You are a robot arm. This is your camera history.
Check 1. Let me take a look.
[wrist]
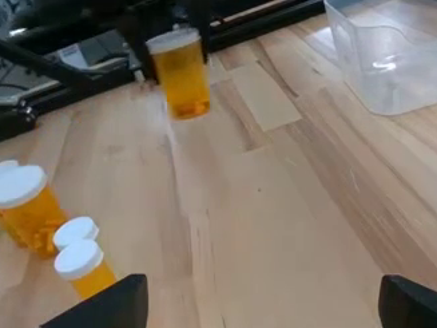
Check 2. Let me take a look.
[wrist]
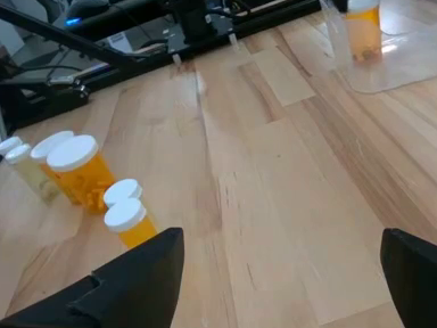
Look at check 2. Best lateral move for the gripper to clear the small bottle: right.
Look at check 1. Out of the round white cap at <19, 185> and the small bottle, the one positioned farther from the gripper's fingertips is the round white cap.
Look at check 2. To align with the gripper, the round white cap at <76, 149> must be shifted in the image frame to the right.
